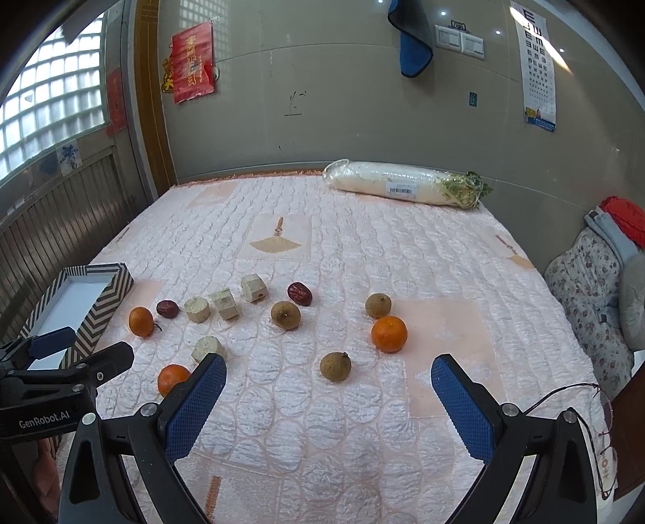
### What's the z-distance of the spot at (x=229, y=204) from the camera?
46.7 cm

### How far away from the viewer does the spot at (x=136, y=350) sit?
20.9 cm

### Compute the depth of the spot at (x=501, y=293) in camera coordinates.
25.6 cm

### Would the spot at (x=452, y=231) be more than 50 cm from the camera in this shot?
no

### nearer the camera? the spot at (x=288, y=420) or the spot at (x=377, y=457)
the spot at (x=377, y=457)

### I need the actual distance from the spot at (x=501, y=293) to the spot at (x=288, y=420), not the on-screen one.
28.3 cm

